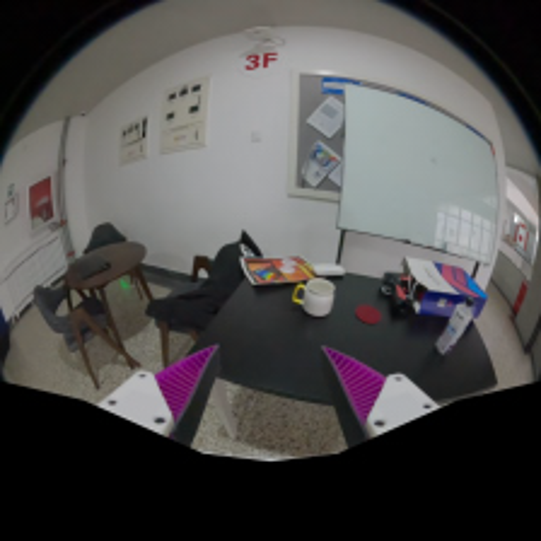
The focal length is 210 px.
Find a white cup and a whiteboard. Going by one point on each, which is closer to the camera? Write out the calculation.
White cup: at (317, 300), depth ≈ 58.1 cm
Whiteboard: at (414, 172), depth ≈ 84.8 cm
Depths: 58.1 < 84.8
Answer: white cup
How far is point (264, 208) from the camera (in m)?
1.619
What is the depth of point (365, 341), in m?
0.517
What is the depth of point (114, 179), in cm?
189.7
